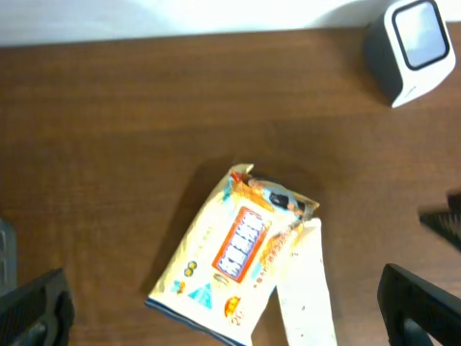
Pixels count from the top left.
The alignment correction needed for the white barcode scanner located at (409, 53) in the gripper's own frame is 237 millimetres to the right and 34 millimetres up.
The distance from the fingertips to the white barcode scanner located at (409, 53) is 436 millimetres.
